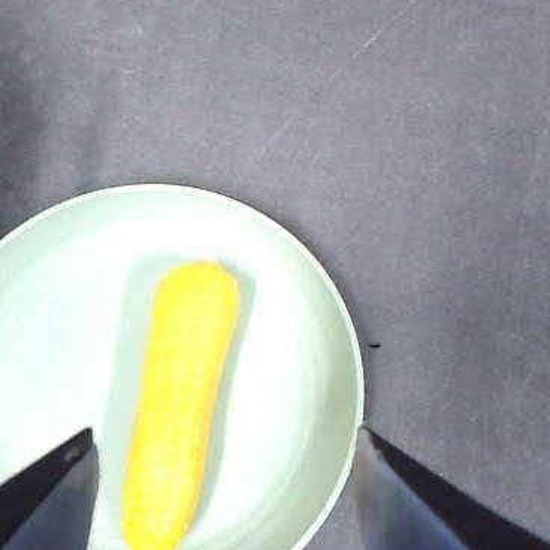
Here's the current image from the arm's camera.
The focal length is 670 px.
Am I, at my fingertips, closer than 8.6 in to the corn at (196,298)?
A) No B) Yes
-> B
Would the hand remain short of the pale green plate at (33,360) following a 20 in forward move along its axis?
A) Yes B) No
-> B
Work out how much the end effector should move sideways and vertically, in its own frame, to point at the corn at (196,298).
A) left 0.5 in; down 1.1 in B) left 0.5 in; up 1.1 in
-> A
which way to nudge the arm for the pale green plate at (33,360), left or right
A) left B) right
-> A
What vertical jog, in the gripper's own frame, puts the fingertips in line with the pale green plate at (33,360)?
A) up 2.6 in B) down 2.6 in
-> B
